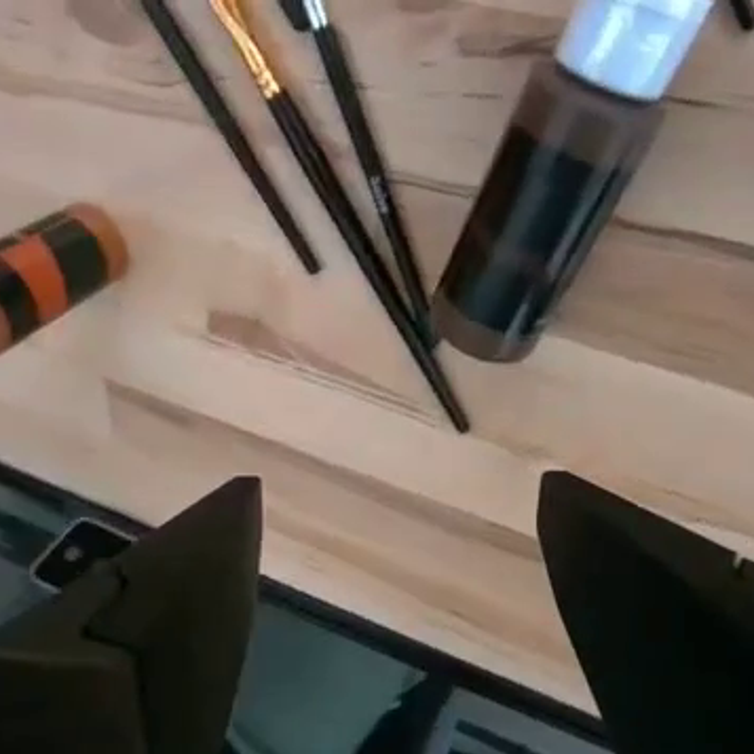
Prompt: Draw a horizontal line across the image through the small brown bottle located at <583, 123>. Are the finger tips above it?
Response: No.

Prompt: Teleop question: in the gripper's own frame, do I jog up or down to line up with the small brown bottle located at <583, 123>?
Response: It's up.

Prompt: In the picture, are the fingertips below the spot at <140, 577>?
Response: No.

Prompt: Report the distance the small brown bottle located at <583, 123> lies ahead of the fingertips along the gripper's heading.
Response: That'd be 0.072m.

